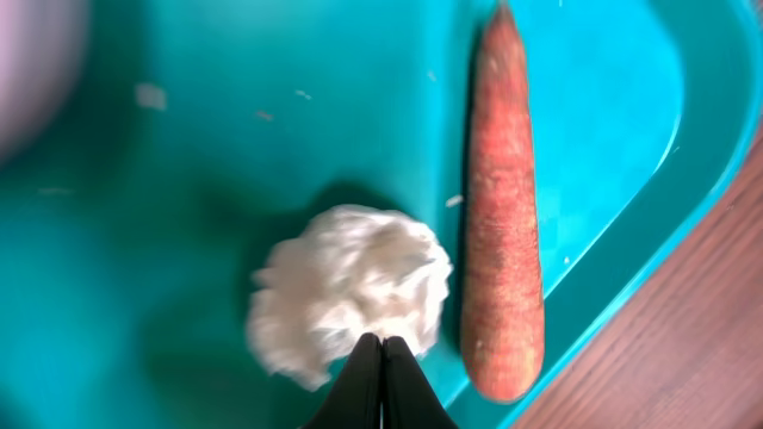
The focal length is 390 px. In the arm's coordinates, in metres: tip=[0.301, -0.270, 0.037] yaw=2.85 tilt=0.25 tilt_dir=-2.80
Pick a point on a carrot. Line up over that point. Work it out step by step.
Carrot: pixel (502, 316)
Where the gripper would land: (365, 308)
Gap right in the picture ≈ 0.042 m
Gap up in the picture ≈ -0.004 m
Picture right, in the arm's axes = (cos(yaw), sin(yaw)) = (cos(2.85), sin(2.85)) = (-0.958, 0.287)
Picture up, in the arm's axes = (-sin(yaw), cos(yaw)) = (-0.287, -0.958)
Move = gap right × picture right + gap up × picture up = 0.042 × (-0.958, 0.287) + (-0.004) × (-0.287, -0.958) = (-0.039, 0.016) m
Target = tip + move = (0.301, -0.270) + (-0.039, 0.016) = (0.262, -0.254) m
Distance to move = √((-0.039)² + 0.016²) = 0.042 m
Lined up already (within 0.02 m)? 0.042 ≥ 0.02, so no
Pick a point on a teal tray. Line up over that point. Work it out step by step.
Teal tray: pixel (305, 120)
Where the gripper would land: (365, 308)
Gap right in the picture ≈ -0.015 m
Gap up in the picture ≈ 0.053 m
Picture right, in the arm's axes = (cos(yaw), sin(yaw)) = (cos(2.85), sin(2.85)) = (-0.958, 0.287)
Picture up, in the arm's axes = (-sin(yaw), cos(yaw)) = (-0.287, -0.958)
Move = gap right × picture right + gap up × picture up = -0.015 × (-0.958, 0.287) + 0.053 × (-0.287, -0.958) = (-0.001, -0.055) m
Target = tip + move = (0.301, -0.270) + (-0.001, -0.055) = (0.300, -0.325) m
Distance to move = √((-0.001)² + (-0.055)²) = 0.055 m
Lined up already (within 0.02 m)? 0.055 ≥ 0.02, so no
